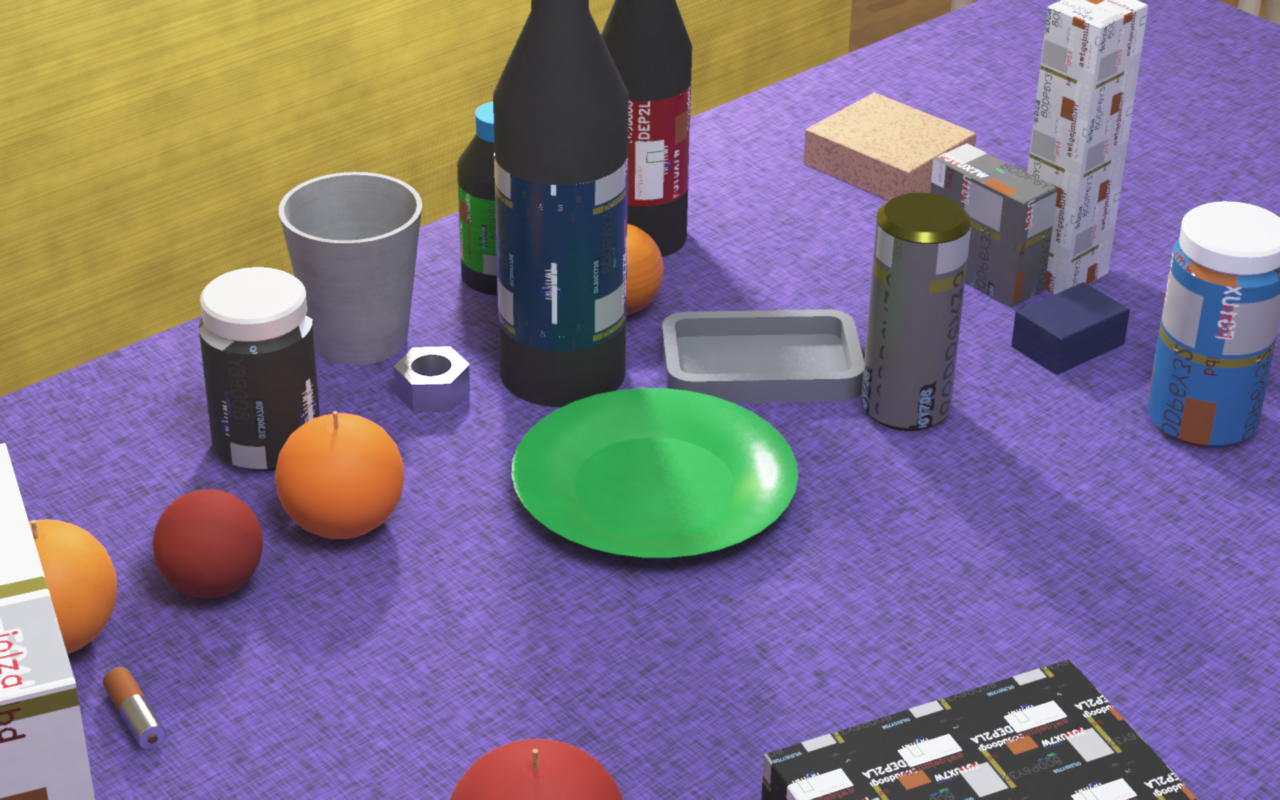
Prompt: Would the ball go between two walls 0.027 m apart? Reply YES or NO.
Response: NO.

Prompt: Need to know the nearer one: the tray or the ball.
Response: The ball.

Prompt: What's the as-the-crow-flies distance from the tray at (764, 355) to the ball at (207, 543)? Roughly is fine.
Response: 0.4 m.

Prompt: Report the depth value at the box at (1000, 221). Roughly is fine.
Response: 1.4 m.

